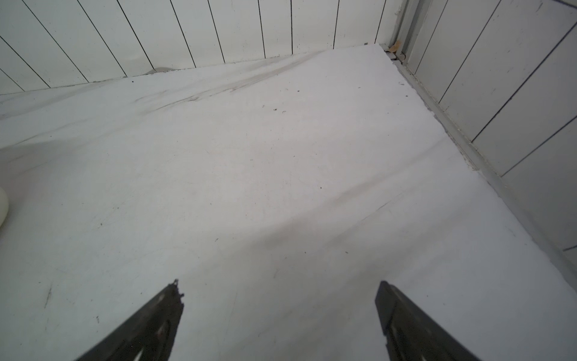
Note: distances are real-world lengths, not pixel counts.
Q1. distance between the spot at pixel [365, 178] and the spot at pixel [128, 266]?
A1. approx. 0.220 meters

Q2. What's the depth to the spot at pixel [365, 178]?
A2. approx. 0.196 meters

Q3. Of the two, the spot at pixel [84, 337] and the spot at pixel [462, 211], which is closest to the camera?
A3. the spot at pixel [84, 337]

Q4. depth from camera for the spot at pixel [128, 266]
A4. approx. 0.165 meters

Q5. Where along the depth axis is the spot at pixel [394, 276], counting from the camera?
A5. approx. 0.146 meters

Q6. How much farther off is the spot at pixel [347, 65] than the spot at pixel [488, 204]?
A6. approx. 0.156 meters

